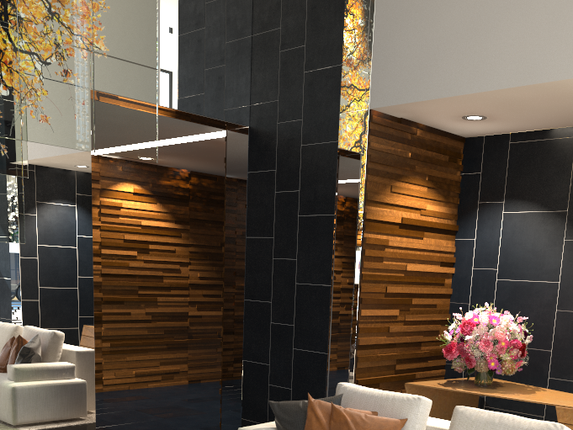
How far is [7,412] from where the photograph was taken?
5.15 meters

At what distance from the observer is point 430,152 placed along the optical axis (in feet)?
21.1

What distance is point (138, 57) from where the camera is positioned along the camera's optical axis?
5.02 metres

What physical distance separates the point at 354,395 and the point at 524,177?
273cm

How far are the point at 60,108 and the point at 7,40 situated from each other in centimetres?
41

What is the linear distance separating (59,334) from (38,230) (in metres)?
0.76

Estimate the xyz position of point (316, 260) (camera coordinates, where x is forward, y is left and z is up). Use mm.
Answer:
(6148, -249, -369)

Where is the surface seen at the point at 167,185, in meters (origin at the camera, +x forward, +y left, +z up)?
(9.78, 1.50, 0.33)

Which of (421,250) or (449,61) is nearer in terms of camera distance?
(449,61)

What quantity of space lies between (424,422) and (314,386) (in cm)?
192

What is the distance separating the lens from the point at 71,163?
5661 millimetres

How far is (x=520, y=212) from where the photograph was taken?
628cm

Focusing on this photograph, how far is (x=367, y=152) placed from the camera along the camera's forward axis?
5.88 metres

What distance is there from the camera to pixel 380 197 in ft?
19.5

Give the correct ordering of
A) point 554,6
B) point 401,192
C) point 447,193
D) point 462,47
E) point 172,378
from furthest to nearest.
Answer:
point 172,378
point 447,193
point 401,192
point 462,47
point 554,6

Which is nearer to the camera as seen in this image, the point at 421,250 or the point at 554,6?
the point at 554,6

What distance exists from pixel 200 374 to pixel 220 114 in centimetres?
451

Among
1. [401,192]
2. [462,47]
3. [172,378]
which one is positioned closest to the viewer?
[462,47]

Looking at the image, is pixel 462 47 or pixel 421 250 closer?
pixel 462 47

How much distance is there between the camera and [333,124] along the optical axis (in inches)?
242

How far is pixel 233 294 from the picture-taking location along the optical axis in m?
6.88

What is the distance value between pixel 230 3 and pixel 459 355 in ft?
11.4

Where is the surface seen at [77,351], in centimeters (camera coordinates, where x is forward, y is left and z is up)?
(557, 160, -102)
